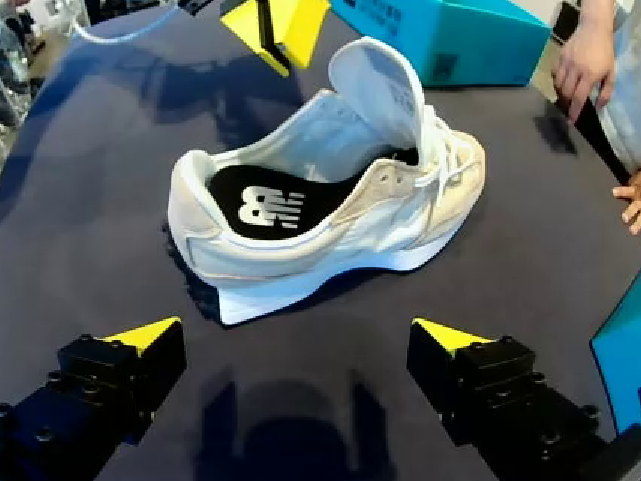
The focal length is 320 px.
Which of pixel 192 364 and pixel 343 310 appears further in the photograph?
pixel 343 310

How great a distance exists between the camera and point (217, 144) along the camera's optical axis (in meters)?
0.319

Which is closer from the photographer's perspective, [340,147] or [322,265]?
[322,265]

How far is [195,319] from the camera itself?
224 millimetres

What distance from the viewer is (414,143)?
211 millimetres

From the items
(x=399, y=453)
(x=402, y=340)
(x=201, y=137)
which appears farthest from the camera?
(x=201, y=137)

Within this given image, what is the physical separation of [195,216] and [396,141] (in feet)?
0.496

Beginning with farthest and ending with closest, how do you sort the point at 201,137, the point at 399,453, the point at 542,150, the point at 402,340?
1. the point at 542,150
2. the point at 201,137
3. the point at 402,340
4. the point at 399,453

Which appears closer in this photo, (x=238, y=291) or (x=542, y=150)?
(x=238, y=291)

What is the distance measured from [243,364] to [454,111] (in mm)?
408

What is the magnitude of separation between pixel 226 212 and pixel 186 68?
14.37 inches

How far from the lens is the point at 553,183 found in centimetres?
34.1

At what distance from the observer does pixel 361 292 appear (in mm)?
250

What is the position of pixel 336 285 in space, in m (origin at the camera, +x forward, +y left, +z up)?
(0.251, -0.013, -0.036)

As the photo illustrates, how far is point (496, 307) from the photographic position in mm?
250

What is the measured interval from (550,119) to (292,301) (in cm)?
54.8

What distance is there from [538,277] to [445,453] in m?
0.194

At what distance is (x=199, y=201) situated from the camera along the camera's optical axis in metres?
0.150

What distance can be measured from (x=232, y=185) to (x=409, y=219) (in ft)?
0.405

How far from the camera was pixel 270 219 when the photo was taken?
0.200 metres

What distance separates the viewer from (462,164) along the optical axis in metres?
0.243

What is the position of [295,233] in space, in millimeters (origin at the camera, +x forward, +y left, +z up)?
(211, 16, 5)

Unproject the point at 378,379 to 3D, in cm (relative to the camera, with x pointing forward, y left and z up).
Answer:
(21.5, -4.4, -10.4)
